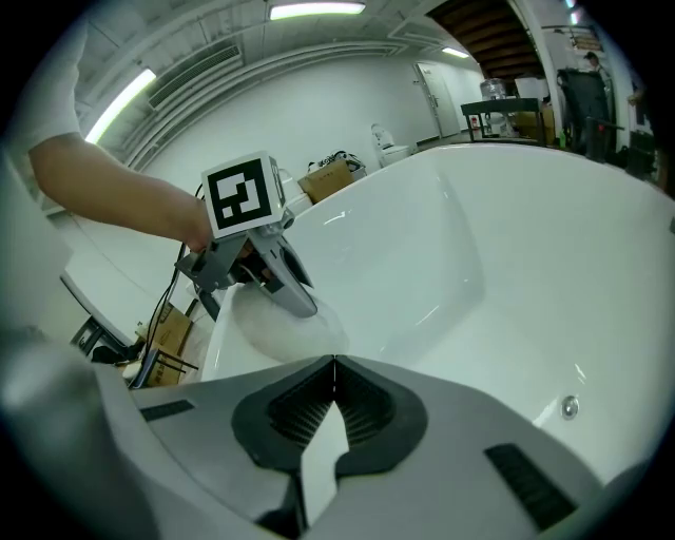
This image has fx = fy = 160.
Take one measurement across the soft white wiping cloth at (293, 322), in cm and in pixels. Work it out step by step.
Actual size ≈ 14.0 cm
Opposite edges: (236, 322), (340, 322)
Apparent size = 340 - 236 = 104 px
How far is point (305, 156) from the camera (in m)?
2.163
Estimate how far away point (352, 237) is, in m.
0.411
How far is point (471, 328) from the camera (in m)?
0.394
